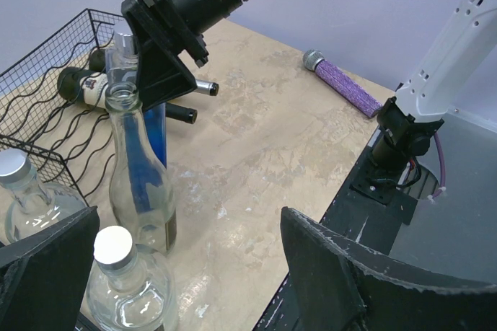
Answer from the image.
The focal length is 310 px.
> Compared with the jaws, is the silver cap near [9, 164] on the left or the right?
left
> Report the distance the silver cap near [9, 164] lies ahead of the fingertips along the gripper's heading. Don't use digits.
four inches
